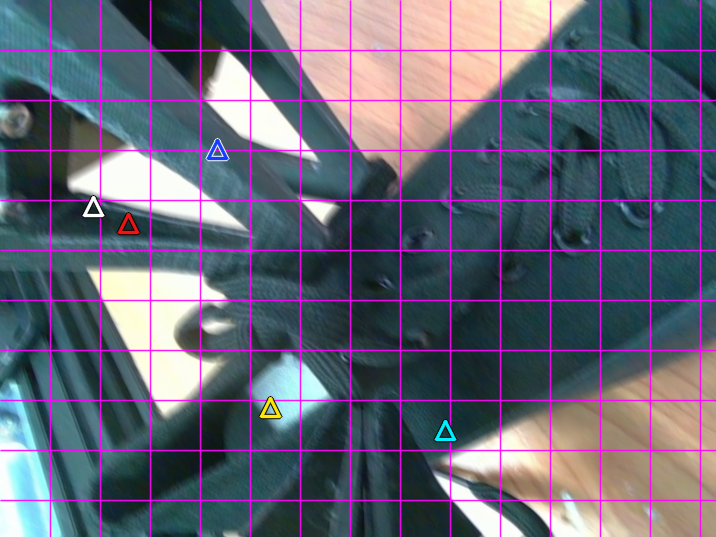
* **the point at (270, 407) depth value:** 0.158m
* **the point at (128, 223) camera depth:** 0.098m
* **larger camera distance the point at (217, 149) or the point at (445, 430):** the point at (445, 430)
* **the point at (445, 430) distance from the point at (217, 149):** 0.090m
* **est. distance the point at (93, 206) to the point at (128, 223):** 0.011m
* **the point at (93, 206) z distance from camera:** 0.101m
